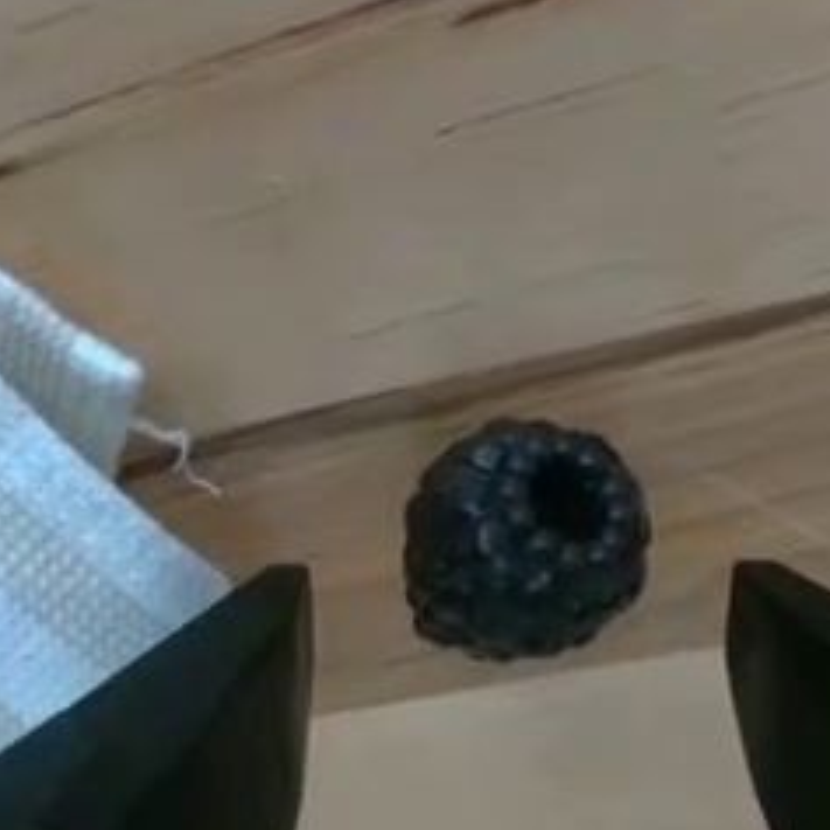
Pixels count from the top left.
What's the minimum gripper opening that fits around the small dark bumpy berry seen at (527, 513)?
around 2.2 centimeters
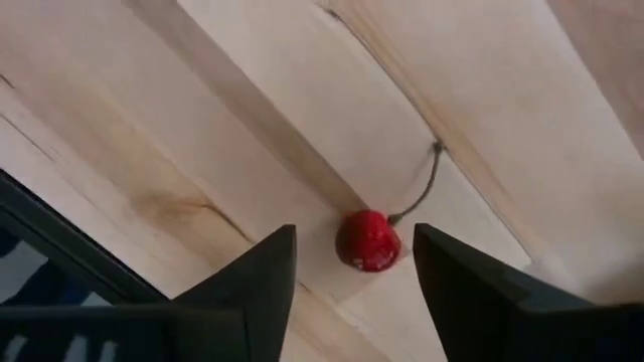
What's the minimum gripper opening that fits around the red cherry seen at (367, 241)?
around 2.4 centimeters
